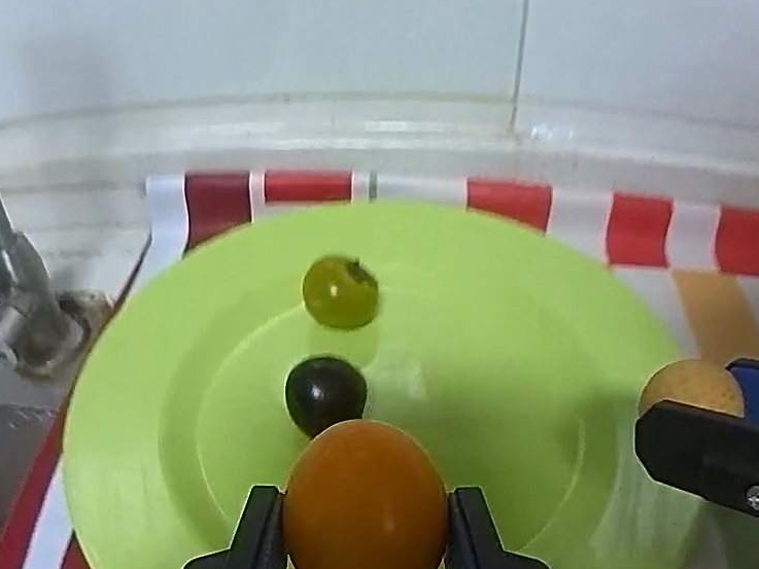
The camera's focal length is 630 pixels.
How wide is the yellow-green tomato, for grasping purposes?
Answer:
3.0 cm
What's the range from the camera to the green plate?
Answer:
20.4 cm
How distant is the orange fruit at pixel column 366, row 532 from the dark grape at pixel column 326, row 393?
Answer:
10.1 cm
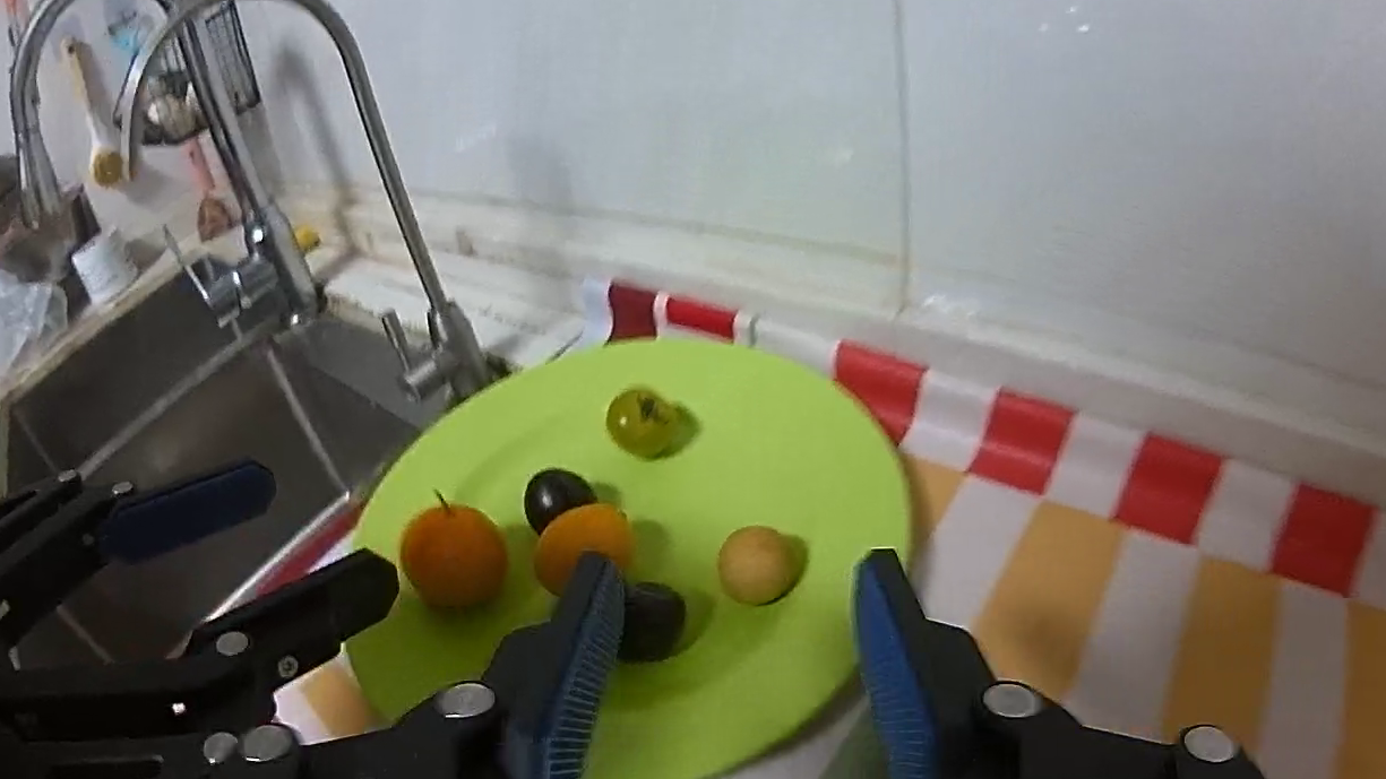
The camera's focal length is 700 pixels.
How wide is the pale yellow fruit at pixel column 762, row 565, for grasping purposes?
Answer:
2.8 cm
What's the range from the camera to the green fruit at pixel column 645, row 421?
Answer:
28.4 cm
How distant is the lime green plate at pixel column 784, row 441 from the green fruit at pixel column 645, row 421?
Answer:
5.7 cm
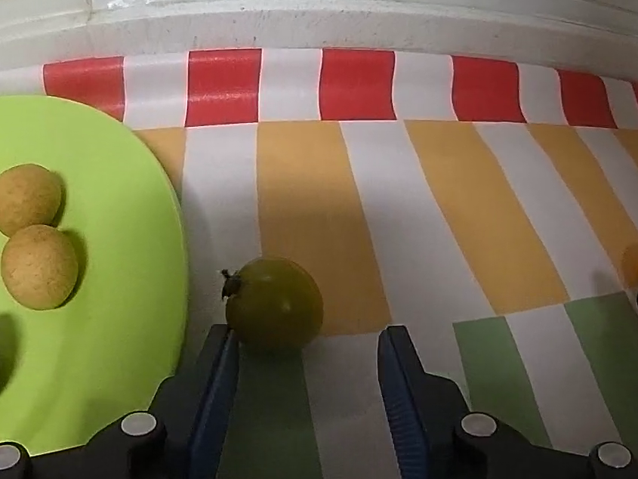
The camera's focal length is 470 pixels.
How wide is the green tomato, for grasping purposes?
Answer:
2.7 cm
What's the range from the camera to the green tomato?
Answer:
12.1 cm
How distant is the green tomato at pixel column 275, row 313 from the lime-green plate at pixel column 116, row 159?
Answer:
8.8 cm
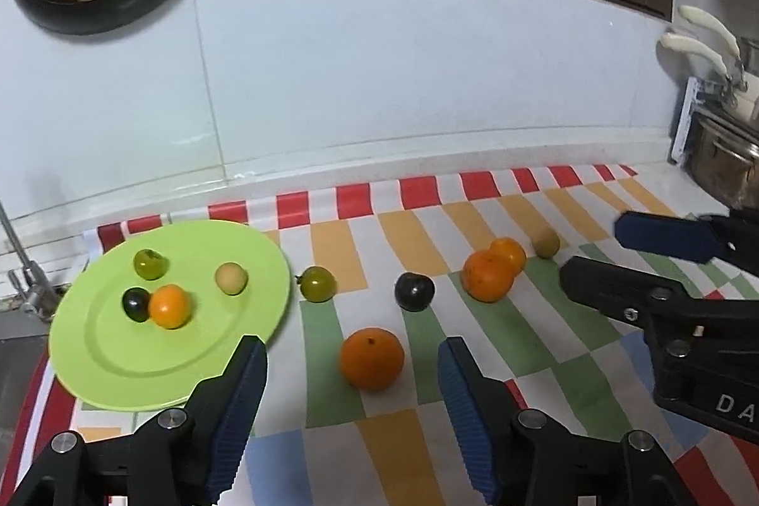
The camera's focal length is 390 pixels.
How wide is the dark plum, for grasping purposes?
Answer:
3.1 cm
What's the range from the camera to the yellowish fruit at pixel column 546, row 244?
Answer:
32.5 cm
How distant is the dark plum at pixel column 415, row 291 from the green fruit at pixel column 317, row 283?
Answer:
7.5 cm
